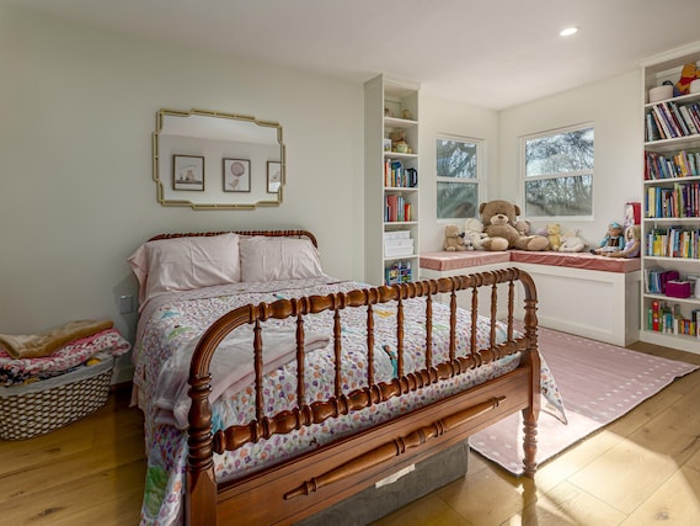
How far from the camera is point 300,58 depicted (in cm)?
338

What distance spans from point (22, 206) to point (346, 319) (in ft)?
7.34

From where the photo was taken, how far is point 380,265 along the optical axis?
12.8 ft

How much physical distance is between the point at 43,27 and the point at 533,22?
10.4 feet

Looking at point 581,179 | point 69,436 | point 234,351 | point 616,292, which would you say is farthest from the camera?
point 581,179

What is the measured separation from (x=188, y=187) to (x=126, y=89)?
765 mm

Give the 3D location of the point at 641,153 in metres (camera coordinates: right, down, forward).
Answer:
(2.64, -0.99, 3.73)

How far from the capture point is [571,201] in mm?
4493

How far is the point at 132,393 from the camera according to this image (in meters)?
2.62

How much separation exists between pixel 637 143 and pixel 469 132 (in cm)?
170

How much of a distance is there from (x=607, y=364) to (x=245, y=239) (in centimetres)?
289

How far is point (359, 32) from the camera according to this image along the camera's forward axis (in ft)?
9.59

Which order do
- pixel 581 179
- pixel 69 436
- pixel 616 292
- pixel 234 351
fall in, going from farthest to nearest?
pixel 581 179 → pixel 616 292 → pixel 69 436 → pixel 234 351

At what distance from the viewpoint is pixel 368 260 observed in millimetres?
4056

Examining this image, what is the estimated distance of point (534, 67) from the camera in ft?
11.9

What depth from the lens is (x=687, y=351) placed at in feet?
11.0

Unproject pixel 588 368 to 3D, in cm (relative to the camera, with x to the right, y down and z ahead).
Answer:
(175, 77, 302)

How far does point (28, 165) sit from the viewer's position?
8.72 ft

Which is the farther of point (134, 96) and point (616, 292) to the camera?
point (616, 292)

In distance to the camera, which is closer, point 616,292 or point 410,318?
point 410,318

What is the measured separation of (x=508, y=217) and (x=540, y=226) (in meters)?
0.41

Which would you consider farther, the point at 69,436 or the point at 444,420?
the point at 69,436

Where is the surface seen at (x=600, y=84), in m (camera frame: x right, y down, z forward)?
(2.48, -1.76, 4.06)
